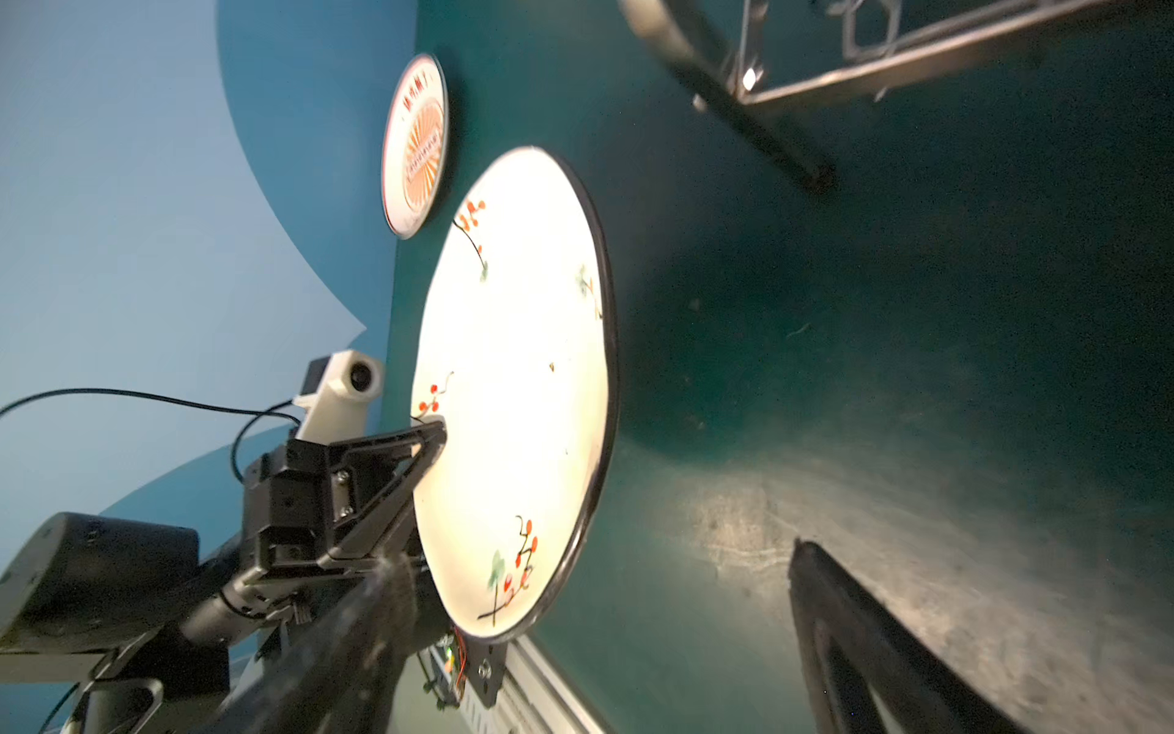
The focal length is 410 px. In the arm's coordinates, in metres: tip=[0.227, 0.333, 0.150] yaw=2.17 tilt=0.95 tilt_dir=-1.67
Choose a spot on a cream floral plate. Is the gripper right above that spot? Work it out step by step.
Cream floral plate: at (515, 363)
Going straight down, the gripper lands at: (806, 473)
Gap right in the image ~ -0.090 m
Gap up in the image ~ 0.049 m
Image right, in the arm's axes = (cos(yaw), sin(yaw)) = (cos(2.17), sin(2.17)) = (-0.564, 0.826)
Image up, in the arm's axes = (-sin(yaw), cos(yaw)) = (-0.826, -0.564)
Move = gap right * image right + gap up * image up = -0.090 * (-0.564, 0.826) + 0.049 * (-0.826, -0.564) = (0.010, -0.102) m
Target = tip + move = (0.227, 0.333) + (0.010, -0.102) = (0.237, 0.231) m
Length of the move = sqrt(0.010**2 + (-0.102)**2) = 0.102 m
Lined up (within 0.02 m)? 0.102 >= 0.02, so no
